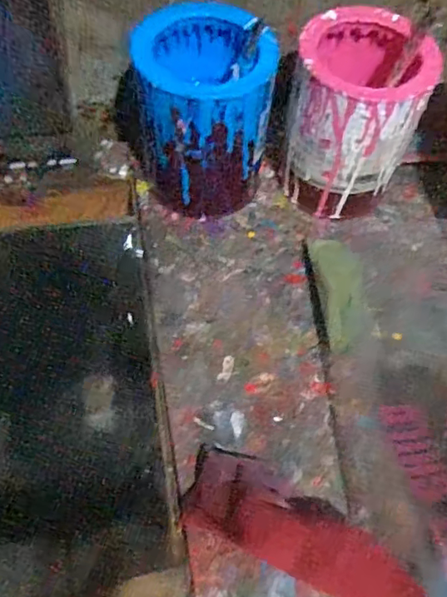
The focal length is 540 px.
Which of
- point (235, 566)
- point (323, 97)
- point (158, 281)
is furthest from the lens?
point (158, 281)

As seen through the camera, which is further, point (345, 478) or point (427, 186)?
point (427, 186)

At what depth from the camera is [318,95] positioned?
1.394ft

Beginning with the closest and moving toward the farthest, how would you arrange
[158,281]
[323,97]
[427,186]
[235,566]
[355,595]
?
[355,595], [235,566], [323,97], [158,281], [427,186]

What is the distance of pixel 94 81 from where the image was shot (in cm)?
54.8

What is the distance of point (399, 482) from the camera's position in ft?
1.269

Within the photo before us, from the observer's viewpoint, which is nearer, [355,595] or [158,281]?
[355,595]

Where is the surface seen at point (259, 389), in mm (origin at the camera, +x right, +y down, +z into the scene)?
(28, 72, 424)

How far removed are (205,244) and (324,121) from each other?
5.69 inches

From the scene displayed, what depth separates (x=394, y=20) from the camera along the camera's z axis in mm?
455

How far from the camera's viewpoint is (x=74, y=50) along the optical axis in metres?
0.521

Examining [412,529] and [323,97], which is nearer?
[412,529]

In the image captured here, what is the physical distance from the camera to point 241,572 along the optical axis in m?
0.354

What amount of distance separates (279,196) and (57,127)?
22.6cm

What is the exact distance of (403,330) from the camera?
457mm

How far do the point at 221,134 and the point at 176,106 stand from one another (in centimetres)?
4.2

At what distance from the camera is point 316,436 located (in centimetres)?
40.6

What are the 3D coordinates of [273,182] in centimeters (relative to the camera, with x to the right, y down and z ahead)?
(5.0, -11.4, 54.1)

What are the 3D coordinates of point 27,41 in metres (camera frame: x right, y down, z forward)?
(-0.172, -0.226, 0.493)

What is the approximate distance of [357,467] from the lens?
0.393 meters

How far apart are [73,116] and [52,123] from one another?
25 mm

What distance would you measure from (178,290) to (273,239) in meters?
0.103

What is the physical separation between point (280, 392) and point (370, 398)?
71 millimetres
